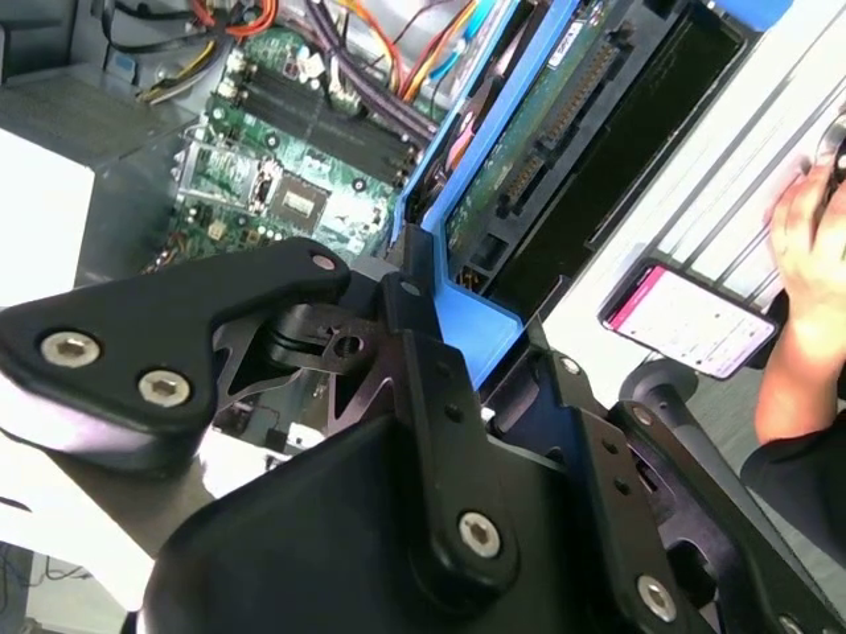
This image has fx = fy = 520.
Depth of the disk from the viewer, in cm? Tell me briefly.
=> Around 12.0 centimeters.
Depth of the phone from the viewer, in cm? Tell me briefly.
=> Around 49.2 centimeters.
For a two-finger grasp, how wide is the phone, in cm? Tell me briefly.
=> Something like 7.5 centimeters.
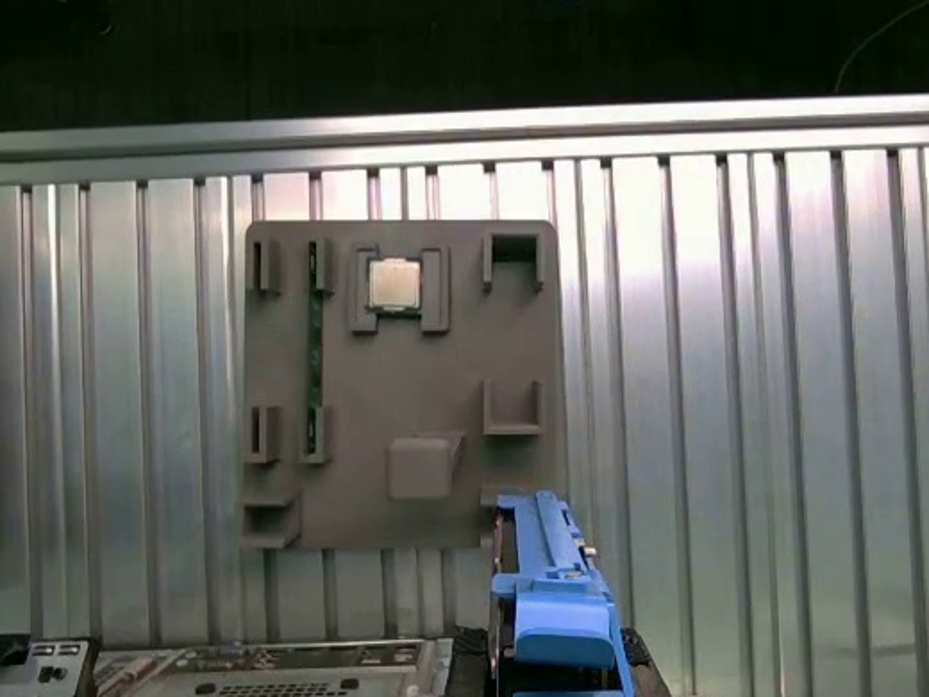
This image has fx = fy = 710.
Depth of the slatted metal table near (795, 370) from the viewer, in cm? Tell me briefly.
=> Around 47.7 centimeters.
Depth of the chip from the viewer, in cm? Tell me briefly.
=> Around 45.6 centimeters.
For a two-finger grasp, how wide is the grey holder tray, in cm? Tell me briefly.
=> Something like 21.0 centimeters.
